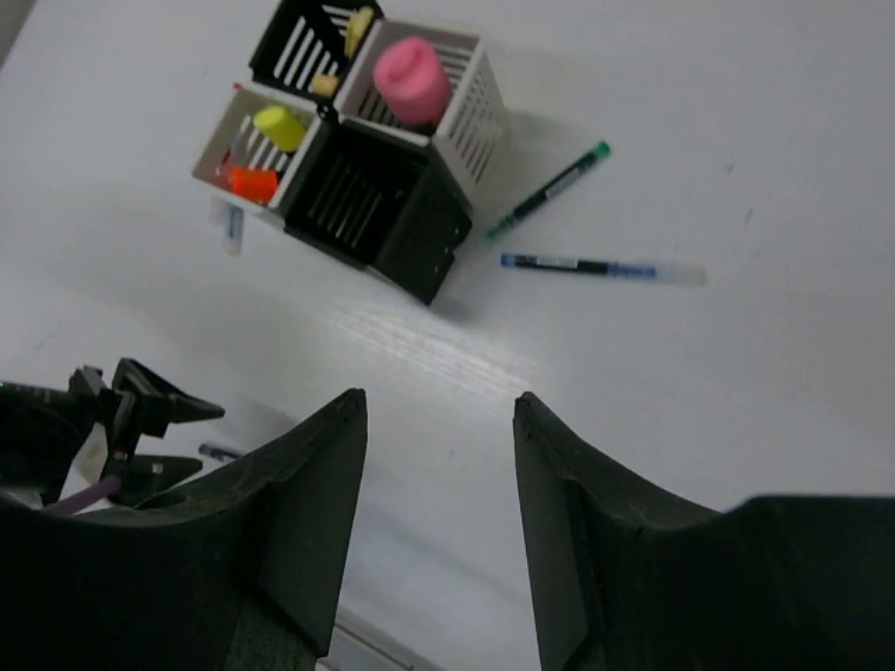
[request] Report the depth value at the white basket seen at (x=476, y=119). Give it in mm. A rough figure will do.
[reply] It's about 377 millimeters away.
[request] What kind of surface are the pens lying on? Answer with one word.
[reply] Table
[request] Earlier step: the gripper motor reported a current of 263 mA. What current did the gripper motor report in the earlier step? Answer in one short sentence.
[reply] The gripper motor reported a current of 263 mA.
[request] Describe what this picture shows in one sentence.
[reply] A dark gripper is held over a white surface with pens on it and a cluster of black and white slotted bins, some holding colourful objects, while another robot gripper is visible at the left.
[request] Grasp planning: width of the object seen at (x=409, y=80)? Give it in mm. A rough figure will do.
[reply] I'd put it at 41 millimeters.
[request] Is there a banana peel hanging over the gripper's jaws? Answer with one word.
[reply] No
